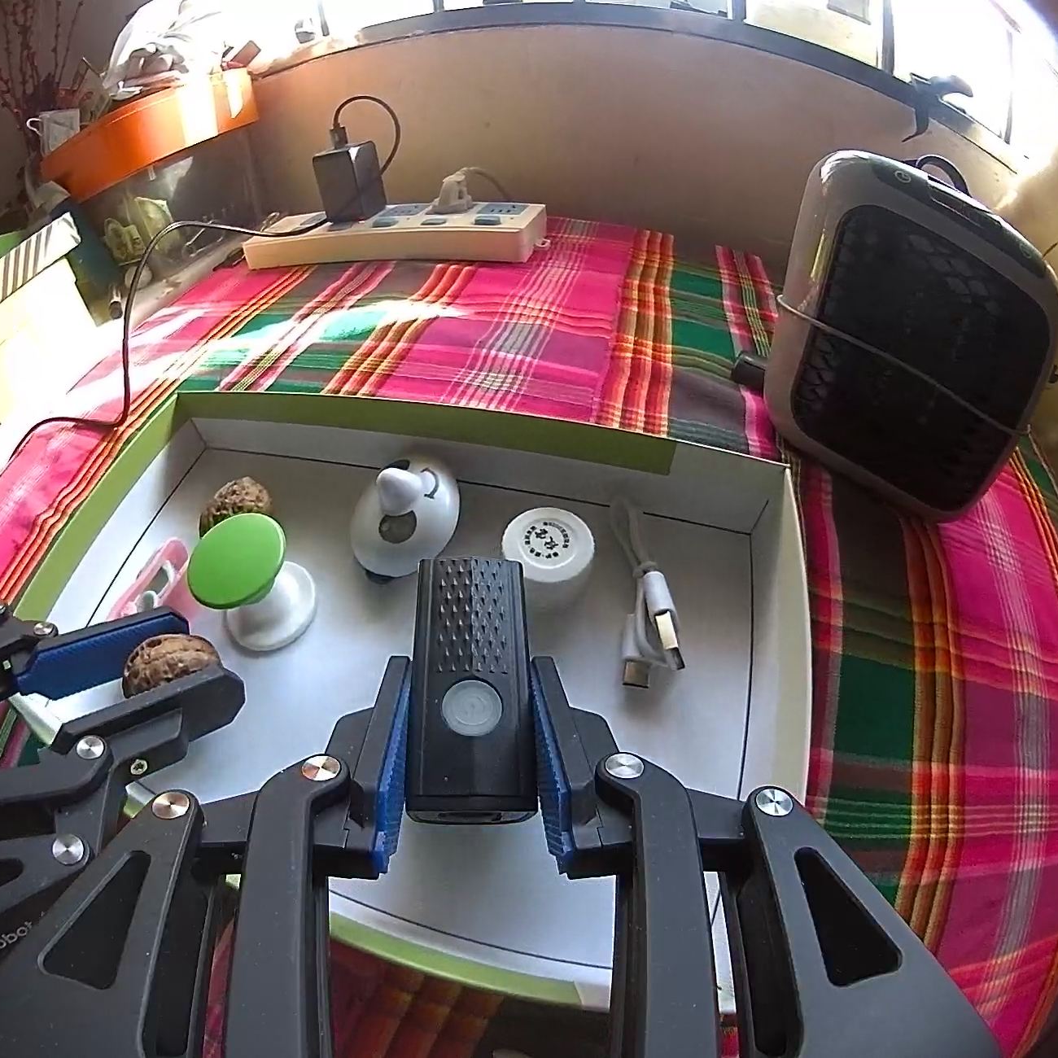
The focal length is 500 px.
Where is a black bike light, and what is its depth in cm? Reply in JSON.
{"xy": [471, 683], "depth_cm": 10.7}
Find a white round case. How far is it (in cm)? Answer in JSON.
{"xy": [547, 541], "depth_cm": 14.1}
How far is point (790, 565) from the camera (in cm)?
11.6
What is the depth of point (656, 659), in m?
0.126
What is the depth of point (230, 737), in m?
0.134
